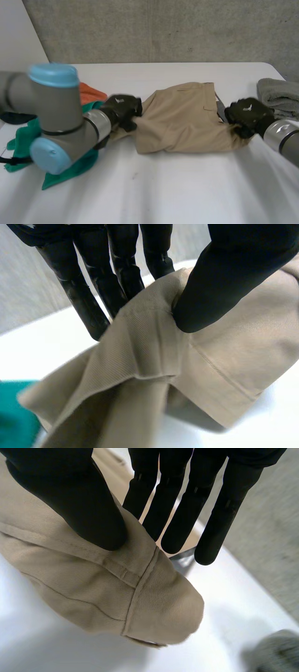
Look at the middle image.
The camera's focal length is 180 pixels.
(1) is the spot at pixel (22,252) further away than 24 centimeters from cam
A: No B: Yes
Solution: B
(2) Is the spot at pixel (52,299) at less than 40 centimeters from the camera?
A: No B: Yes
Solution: A
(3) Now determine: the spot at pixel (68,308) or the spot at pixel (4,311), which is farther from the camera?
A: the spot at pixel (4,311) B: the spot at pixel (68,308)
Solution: B
